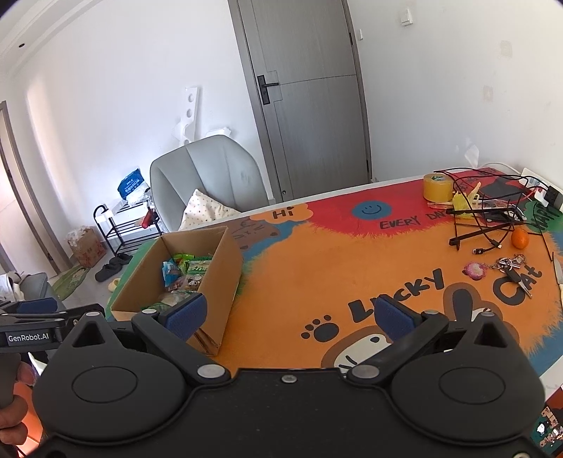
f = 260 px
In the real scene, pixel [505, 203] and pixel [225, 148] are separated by 3.4 feet, point to point.
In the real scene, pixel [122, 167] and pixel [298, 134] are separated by 5.0 feet, point to point.
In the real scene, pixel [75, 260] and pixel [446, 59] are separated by 11.2 feet, point to point.
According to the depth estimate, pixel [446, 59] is 2.5 feet from the camera.
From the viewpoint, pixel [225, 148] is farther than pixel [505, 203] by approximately 1.9 feet.
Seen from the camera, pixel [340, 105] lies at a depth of 6.1 feet.
